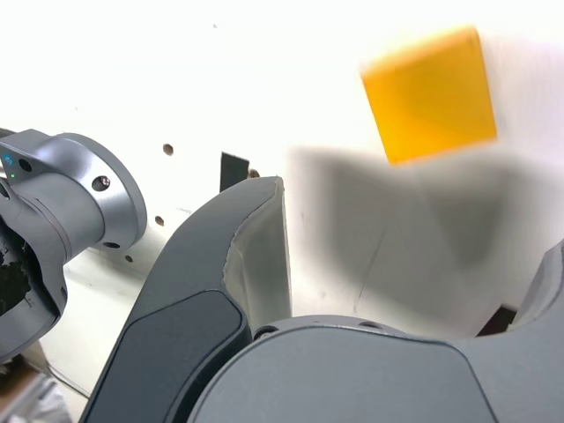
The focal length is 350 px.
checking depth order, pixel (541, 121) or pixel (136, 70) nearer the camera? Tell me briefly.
Pixel (541, 121), by the look of it.
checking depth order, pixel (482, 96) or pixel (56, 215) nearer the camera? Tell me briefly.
Pixel (482, 96), by the look of it.
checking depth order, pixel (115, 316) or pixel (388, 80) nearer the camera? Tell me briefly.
Pixel (388, 80), by the look of it.
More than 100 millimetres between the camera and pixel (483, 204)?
yes
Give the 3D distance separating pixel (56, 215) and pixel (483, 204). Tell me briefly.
approx 262 millimetres
